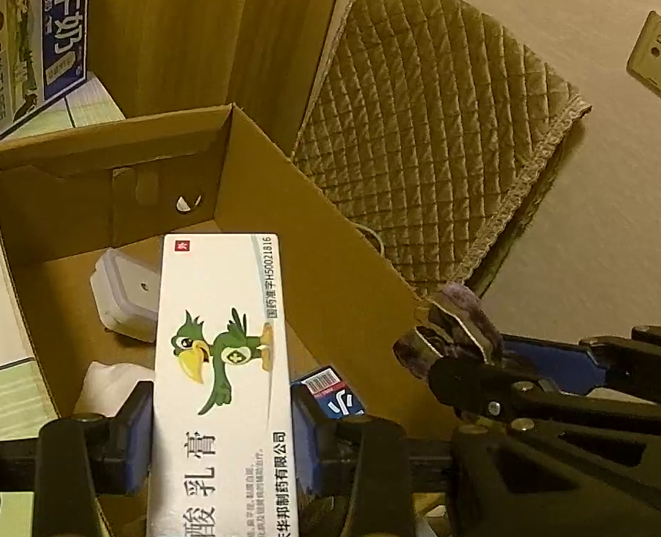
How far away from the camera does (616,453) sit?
0.398 ft

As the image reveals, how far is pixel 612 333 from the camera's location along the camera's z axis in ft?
2.32

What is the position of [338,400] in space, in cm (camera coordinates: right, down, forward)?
(0.7, 9.3, 37.3)

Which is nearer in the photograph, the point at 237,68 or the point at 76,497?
the point at 76,497

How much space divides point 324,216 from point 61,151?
0.20 m

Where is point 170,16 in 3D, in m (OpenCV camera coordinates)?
(-0.225, -0.379, 0.712)

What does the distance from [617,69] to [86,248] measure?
2.166ft

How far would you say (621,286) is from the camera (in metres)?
0.68

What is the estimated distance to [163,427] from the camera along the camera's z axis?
132mm

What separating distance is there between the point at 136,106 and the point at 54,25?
0.869ft

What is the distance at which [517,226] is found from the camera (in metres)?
0.77

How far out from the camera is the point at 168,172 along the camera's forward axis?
0.43 m

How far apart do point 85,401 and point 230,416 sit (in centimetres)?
23.5

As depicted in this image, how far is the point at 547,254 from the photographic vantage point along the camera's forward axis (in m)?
0.77

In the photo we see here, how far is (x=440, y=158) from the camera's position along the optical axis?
0.77 metres

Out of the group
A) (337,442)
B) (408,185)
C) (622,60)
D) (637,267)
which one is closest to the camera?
(337,442)

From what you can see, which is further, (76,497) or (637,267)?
(637,267)

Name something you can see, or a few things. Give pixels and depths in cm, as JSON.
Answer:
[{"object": "white ointment carton", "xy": [217, 383], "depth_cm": 14.2}]
